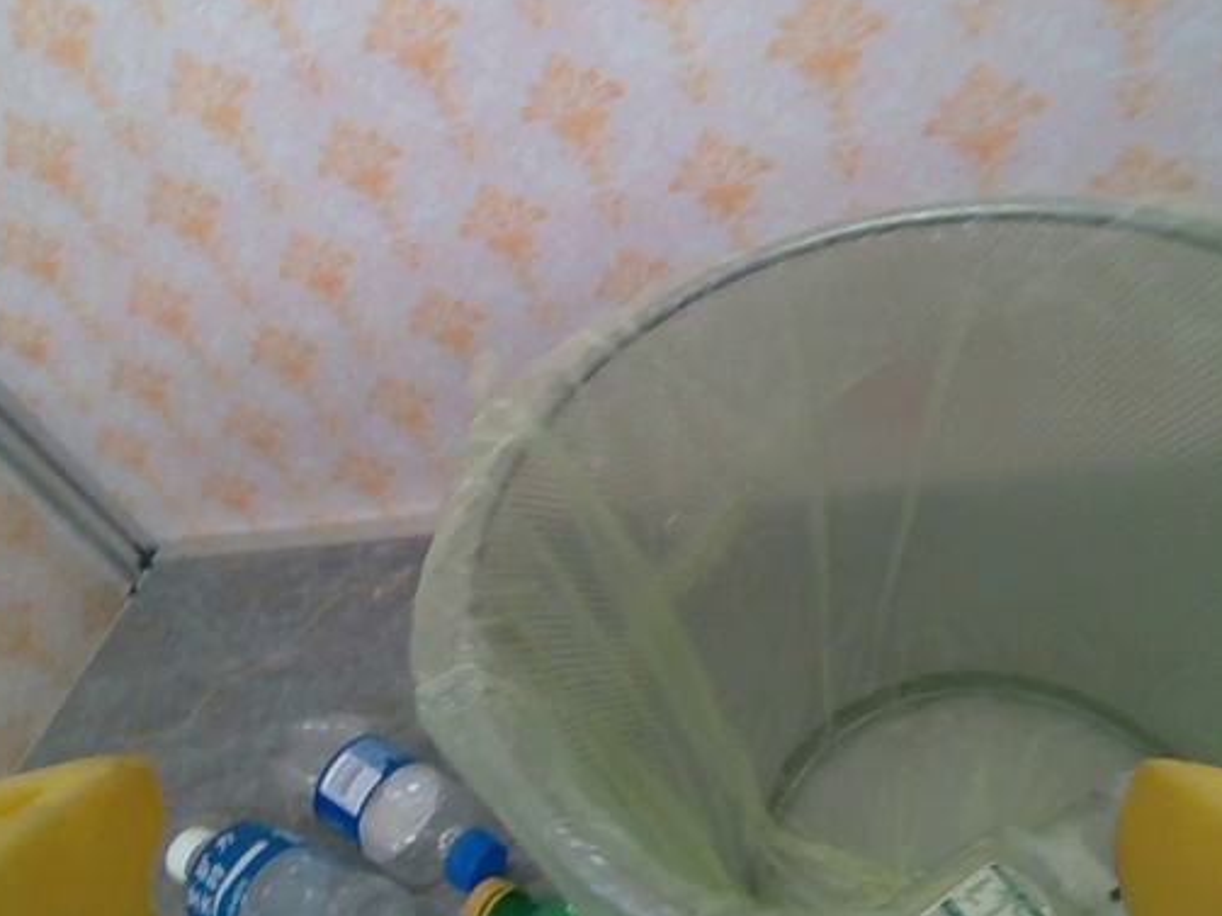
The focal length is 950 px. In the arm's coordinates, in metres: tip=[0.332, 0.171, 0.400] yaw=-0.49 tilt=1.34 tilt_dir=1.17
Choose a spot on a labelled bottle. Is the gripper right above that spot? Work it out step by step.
Labelled bottle: pixel (994, 907)
Spot straight below the gripper: below the picture
Offset right in the picture: about 0.033 m
Offset up in the picture: about 0.122 m
Picture right, in the arm's axes = (cos(yaw), sin(yaw)) = (cos(-0.49), sin(-0.49)) = (0.882, -0.471)
Picture up, in the arm's axes = (-sin(yaw), cos(yaw)) = (0.471, 0.882)
Move = offset right * picture right + offset up * picture up = 0.033 * (0.882, -0.471) + 0.122 * (0.471, 0.882) = (0.087, 0.092) m
New position = tip + move = (0.332, 0.171) + (0.087, 0.092) = (0.419, 0.263) m
Length of the move = sqrt(0.087^2 + 0.092^2) = 0.127 m
Lined up (within 0.02 m)? 0.127 >= 0.02, so no
